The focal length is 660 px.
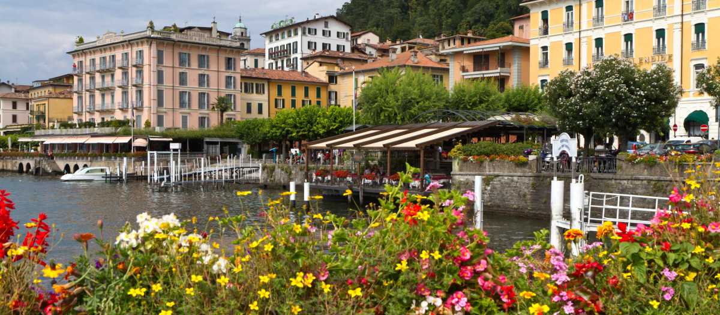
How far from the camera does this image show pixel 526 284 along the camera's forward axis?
19.8 ft

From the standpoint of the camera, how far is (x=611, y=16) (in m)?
43.8

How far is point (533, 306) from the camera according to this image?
5.03 metres

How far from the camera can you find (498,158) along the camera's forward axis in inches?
1045

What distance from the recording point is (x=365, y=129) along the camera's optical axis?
1410 inches

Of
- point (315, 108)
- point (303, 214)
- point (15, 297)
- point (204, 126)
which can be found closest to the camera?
point (15, 297)

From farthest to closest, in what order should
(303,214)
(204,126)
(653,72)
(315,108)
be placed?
(204,126)
(315,108)
(653,72)
(303,214)

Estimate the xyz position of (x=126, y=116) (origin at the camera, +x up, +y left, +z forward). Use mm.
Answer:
(4120, 23195, 65250)

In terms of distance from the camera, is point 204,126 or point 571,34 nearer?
point 571,34

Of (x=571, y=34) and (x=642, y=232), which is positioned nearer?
(x=642, y=232)

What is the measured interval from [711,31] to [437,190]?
3843cm

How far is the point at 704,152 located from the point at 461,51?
30.5 metres

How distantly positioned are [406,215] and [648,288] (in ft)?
6.92

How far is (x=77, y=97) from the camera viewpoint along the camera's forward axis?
237 ft

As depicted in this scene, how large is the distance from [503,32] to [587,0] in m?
32.4

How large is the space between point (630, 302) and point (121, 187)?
4293 cm

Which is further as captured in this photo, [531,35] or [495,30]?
[495,30]

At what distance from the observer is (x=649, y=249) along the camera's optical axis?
541 cm

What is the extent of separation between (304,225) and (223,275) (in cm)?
79

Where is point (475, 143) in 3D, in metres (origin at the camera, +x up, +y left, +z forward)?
(0.59, -4.91, 27.89)

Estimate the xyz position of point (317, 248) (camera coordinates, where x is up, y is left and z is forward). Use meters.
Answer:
(-0.97, 0.46, 7.04)

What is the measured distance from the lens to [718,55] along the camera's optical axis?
125 ft

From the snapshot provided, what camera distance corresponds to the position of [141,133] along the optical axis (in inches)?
2365
